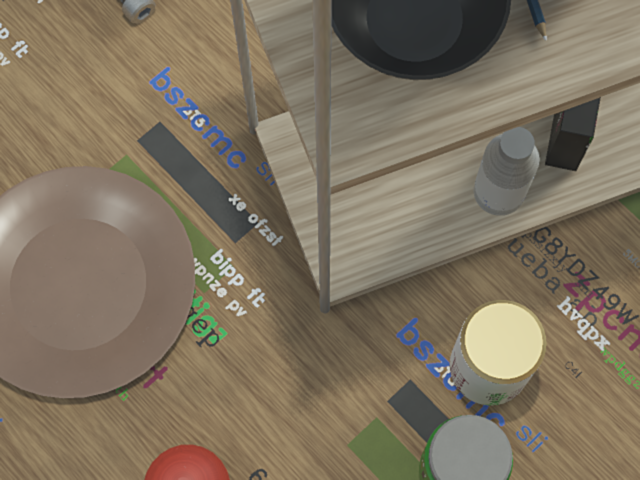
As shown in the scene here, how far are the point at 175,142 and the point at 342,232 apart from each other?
0.193 meters

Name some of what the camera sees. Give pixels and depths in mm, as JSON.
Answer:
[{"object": "can", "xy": [497, 352], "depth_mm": 1116}]

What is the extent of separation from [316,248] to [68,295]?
24.0 centimetres

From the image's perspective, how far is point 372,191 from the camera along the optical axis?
4.132 feet

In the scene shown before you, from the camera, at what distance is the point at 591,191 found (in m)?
1.258

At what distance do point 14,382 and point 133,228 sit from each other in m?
0.184

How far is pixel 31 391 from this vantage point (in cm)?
120.0

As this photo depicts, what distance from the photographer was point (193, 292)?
1227 mm

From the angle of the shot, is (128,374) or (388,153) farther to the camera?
(128,374)

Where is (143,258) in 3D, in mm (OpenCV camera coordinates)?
(-169, 18, 1253)

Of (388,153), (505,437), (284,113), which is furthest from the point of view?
(284,113)

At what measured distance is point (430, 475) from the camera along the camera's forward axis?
1115 millimetres

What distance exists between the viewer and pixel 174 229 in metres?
1.248

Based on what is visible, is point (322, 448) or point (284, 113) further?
point (284, 113)

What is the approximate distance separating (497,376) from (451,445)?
7.0 centimetres

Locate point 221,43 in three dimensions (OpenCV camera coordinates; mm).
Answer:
(-100, -199, 1326)

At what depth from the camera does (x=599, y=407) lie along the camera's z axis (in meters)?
1.212

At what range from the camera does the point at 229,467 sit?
1.198 meters
